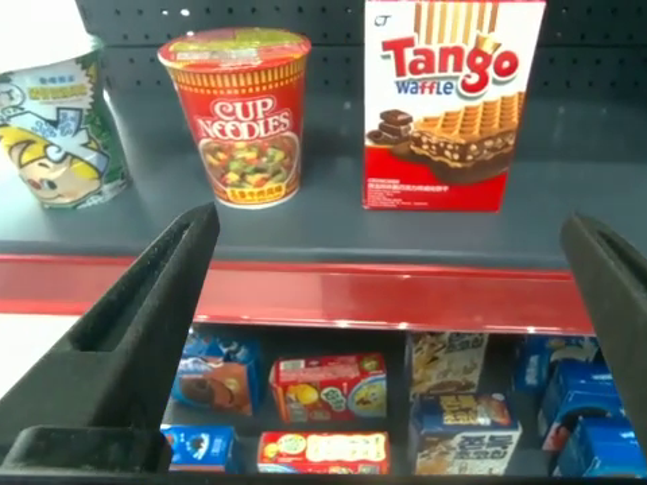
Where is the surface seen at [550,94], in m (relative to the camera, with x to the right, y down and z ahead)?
(0.252, -0.163, 0.468)

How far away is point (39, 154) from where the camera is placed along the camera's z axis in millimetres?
305

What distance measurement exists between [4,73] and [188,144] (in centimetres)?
15.6

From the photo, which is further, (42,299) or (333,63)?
(333,63)

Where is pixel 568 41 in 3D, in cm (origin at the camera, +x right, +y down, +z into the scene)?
(25.7, -21.1, 44.3)

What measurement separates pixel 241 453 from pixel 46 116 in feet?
1.443

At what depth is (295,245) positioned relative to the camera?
28.2 centimetres

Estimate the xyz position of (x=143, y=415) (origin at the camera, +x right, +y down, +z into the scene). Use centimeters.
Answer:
(-3.4, 3.3, 8.5)

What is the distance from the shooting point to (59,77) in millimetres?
281

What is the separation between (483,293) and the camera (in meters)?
0.262

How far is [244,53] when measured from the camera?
0.895 feet

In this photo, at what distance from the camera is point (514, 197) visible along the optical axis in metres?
0.319

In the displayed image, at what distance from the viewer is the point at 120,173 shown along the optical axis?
1.133 feet

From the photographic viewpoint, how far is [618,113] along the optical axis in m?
0.436

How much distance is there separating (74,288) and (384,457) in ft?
1.229

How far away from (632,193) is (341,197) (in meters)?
0.227

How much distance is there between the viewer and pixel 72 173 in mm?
318

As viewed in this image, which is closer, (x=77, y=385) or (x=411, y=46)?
(x=77, y=385)

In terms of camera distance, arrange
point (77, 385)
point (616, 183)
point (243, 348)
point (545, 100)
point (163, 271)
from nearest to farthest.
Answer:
point (77, 385) < point (163, 271) < point (616, 183) < point (545, 100) < point (243, 348)

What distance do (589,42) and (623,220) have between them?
0.820 ft

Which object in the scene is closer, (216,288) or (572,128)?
(216,288)

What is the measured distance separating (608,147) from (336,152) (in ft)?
0.818

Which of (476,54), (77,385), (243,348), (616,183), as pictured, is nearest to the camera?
(77,385)
